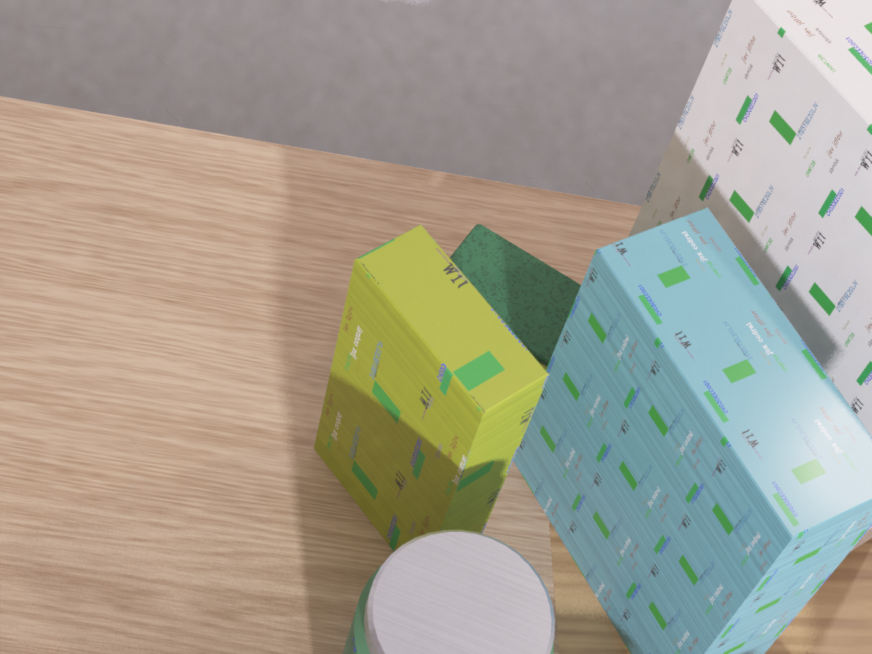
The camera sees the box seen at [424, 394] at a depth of thirty-one inches.
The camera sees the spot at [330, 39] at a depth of fifty-three inches.
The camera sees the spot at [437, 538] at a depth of thirty inches.
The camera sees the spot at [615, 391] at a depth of thirty-two inches.
